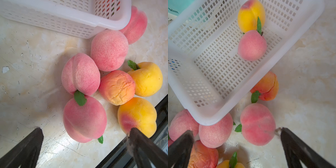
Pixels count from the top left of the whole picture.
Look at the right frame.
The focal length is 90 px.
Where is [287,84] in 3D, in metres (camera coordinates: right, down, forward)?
(0.096, 0.001, 0.288)

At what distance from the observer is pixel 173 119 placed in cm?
20.8

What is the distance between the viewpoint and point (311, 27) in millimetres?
323

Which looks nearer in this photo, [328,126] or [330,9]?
[328,126]

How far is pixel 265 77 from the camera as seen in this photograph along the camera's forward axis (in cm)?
22.2

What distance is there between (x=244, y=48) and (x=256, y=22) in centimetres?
8.3

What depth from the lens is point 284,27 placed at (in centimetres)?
29.8

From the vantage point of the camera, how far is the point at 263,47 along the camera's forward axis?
0.251 meters

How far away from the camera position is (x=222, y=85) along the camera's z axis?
282mm

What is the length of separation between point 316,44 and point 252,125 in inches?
11.38

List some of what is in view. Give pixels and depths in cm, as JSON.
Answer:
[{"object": "orange-red peach", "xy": [266, 87], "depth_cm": 22.1}]

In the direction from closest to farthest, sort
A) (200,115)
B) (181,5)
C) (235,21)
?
(200,115), (181,5), (235,21)

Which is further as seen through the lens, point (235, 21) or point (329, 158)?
point (235, 21)

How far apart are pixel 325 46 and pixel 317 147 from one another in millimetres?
254

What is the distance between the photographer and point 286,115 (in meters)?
0.272

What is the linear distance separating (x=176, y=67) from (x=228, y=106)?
0.589ft

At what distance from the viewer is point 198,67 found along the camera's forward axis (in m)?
0.292

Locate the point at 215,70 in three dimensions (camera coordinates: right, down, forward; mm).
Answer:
(-121, -44, 296)
